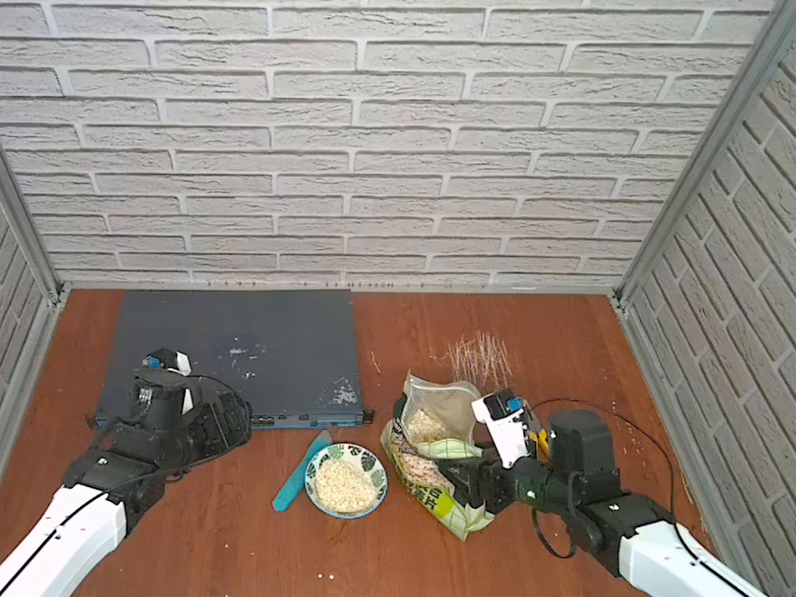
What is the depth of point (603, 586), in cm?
86.7
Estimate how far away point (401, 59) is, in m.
0.908
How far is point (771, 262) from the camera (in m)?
0.882
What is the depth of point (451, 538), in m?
0.906
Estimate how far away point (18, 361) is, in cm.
115.9
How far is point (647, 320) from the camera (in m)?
1.216
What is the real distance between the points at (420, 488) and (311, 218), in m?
0.542
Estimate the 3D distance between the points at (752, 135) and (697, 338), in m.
0.336
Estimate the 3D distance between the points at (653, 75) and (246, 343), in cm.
78.1
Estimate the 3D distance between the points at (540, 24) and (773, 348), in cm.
58.0
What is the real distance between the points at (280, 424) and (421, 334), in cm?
33.5
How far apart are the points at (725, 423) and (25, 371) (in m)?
1.234
